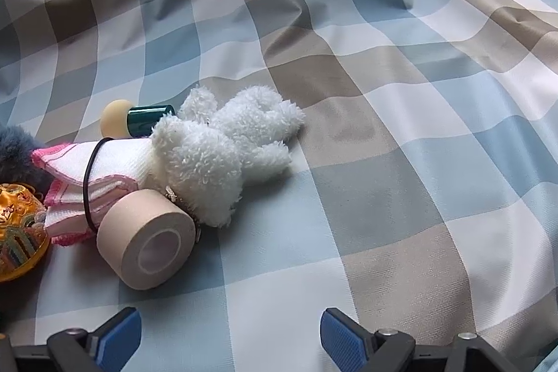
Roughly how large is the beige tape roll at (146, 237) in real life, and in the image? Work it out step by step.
Real span ≈ 4.4 cm
Edges: (117, 274), (171, 203)
Span in the image = √((171 - 117)² + (274 - 203)²) = 89 px
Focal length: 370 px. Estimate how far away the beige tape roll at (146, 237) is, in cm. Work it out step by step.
Distance = focal length × real span / span in the image = 370 × 4.4 / 89 = 18.3 cm
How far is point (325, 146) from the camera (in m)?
0.228
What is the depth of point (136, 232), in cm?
16.7
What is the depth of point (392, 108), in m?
0.235
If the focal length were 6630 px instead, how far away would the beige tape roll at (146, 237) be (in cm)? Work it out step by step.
Distance = focal length × real span / span in the image = 6630 × 4.4 / 89 = 327.8 cm
